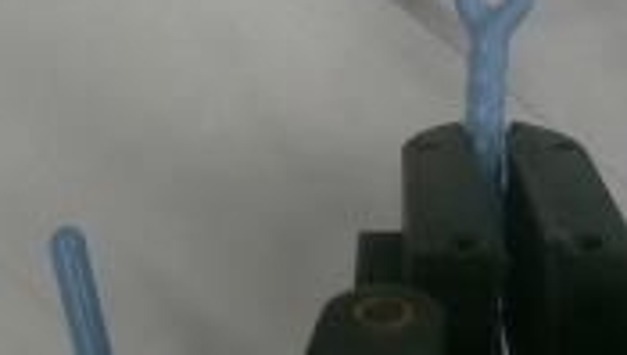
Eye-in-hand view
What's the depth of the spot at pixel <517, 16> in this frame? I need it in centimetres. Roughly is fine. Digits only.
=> 14
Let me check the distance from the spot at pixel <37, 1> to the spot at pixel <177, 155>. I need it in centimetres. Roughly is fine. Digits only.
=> 4
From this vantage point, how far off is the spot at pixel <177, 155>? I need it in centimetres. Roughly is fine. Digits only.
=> 16
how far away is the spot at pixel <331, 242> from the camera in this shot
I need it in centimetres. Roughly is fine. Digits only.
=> 15
